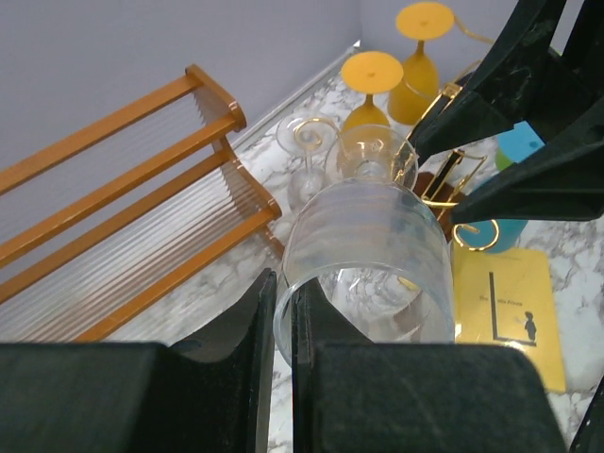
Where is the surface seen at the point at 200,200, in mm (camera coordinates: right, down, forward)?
(-194, -57, 685)

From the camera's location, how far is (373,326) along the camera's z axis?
0.161 meters

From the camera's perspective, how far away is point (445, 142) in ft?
0.823

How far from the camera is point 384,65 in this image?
45.8cm

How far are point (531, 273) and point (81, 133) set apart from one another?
65.1 centimetres

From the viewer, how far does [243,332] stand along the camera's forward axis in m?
0.084

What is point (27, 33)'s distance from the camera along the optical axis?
0.415m

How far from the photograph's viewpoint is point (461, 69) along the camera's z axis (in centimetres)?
80.6

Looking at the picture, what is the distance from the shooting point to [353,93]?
0.829m

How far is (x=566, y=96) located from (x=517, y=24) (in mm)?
51

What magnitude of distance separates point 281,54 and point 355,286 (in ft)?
2.299

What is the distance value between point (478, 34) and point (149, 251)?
2.482 ft

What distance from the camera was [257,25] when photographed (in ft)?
2.156

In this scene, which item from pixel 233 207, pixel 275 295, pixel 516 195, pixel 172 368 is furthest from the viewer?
pixel 233 207

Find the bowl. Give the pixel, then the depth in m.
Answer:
[371,247], 0.127 m

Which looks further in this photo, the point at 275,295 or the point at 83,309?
the point at 83,309

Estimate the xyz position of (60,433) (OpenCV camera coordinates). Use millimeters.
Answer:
(-19, 16, 29)

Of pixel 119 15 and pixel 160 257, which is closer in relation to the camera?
pixel 119 15
